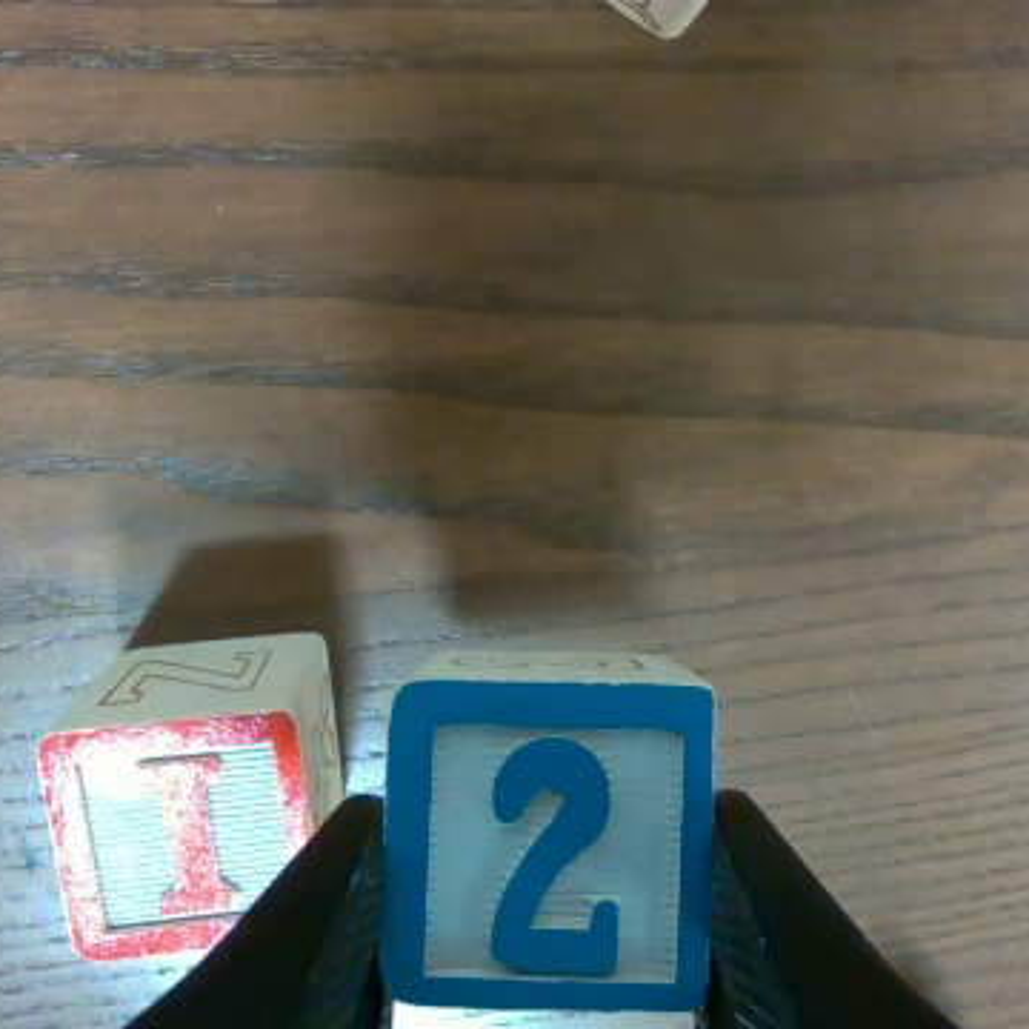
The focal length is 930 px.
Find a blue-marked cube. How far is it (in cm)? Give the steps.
Location: (550, 744)
Edges: (387, 828), (710, 835)
Span in the image = sqrt((710 - 387)^2 + (835 - 828)^2) = 323 px
True span ≈ 2.8 cm
Depth = focal length * true span / span in the image = 930 * 2.8 / 323 = 8.1 cm
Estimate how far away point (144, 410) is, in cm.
12.9
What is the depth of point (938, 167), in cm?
13.5
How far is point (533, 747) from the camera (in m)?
0.082
